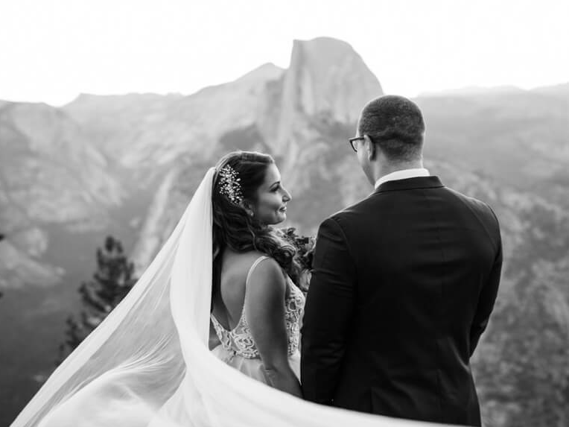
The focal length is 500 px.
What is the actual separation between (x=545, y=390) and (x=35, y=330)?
3960cm

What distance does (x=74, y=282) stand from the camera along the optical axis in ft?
171

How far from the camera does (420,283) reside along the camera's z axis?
2011 mm

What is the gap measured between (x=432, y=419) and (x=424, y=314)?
436 mm

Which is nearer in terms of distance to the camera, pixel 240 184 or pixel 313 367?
pixel 313 367

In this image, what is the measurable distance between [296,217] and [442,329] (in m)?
41.2

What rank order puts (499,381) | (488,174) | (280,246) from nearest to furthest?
(280,246) → (499,381) → (488,174)

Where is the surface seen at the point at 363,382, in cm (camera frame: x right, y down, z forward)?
(34, 72, 212)

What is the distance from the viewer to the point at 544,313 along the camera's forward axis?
113 ft

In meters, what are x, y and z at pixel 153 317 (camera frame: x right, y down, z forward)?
(-0.78, 0.62, 3.03)

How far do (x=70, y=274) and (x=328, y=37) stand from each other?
1497 inches

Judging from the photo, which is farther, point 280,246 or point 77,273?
point 77,273

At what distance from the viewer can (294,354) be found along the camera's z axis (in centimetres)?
297

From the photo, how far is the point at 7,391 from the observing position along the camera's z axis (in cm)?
3228

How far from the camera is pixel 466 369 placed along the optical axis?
2133 mm

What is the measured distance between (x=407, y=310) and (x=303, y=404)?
1.91 feet

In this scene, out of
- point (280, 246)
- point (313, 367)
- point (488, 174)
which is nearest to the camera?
point (313, 367)

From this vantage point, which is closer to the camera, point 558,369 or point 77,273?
point 558,369

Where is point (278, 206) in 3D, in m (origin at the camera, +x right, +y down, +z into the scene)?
(-0.03, -0.04, 2.99)

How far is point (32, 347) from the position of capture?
39982 millimetres

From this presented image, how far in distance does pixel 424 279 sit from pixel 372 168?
0.54 meters

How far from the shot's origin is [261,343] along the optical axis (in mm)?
2625

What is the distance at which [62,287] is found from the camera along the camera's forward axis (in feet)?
167
